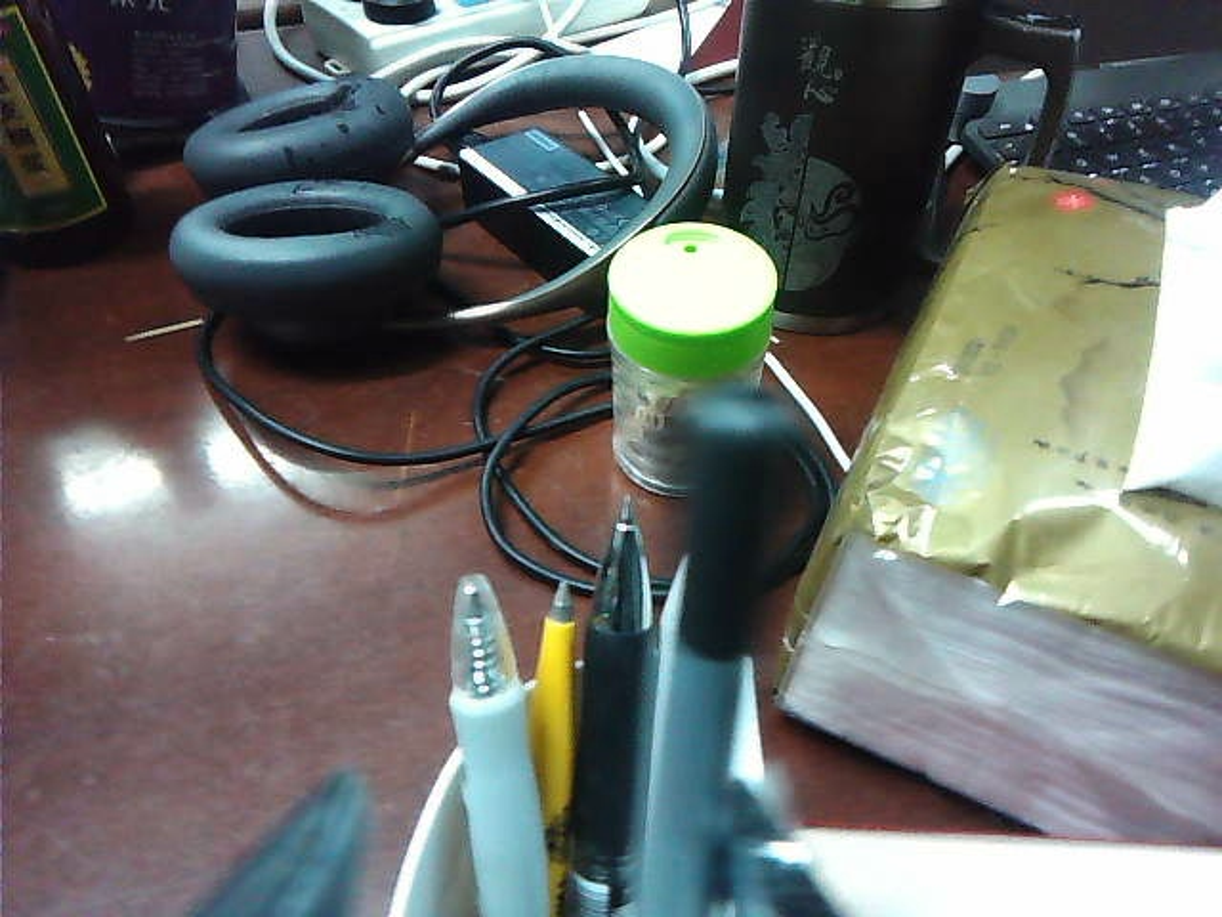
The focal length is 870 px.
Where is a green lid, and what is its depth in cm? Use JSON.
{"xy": [688, 352], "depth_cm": 24.8}
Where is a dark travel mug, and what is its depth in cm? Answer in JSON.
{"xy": [842, 151], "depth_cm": 31.0}
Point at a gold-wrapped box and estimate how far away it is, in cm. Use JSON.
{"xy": [1032, 440], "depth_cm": 19.2}
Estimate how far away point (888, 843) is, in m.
0.136
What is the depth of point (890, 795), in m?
0.231
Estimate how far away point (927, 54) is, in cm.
28.8
